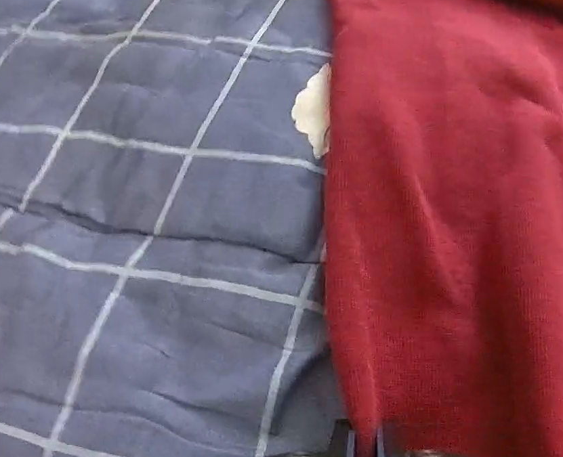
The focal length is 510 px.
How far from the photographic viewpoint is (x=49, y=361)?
0.530 feet

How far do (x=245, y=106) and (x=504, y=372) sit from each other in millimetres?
152

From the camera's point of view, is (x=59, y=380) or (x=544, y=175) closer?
(x=59, y=380)

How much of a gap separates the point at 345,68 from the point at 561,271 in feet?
0.42

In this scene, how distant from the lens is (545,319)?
0.504 feet

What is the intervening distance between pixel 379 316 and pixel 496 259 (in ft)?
0.16

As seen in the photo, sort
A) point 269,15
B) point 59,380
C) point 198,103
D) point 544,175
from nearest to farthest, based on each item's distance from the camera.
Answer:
point 59,380, point 544,175, point 198,103, point 269,15

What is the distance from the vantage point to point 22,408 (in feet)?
0.50

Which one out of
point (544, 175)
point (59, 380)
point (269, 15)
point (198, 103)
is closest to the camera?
point (59, 380)

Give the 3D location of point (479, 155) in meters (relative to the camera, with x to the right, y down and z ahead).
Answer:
(0.081, -0.033, 0.198)

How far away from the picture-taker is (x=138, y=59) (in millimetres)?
234

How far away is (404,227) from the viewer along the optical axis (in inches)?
7.10

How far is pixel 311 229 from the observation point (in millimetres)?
191

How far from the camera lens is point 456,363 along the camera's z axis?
15.5 centimetres

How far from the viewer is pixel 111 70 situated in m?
0.23

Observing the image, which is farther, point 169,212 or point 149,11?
point 149,11

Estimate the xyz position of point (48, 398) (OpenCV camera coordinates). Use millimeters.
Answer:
(-83, 55, 155)

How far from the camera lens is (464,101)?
0.21 m

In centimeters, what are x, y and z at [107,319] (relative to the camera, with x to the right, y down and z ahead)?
(-6.3, 3.0, 17.1)

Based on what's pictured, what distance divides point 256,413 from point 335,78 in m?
0.14

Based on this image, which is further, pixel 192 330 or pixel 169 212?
pixel 169 212

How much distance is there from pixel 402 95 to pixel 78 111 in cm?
14.7

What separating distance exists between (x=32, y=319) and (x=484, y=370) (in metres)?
0.16
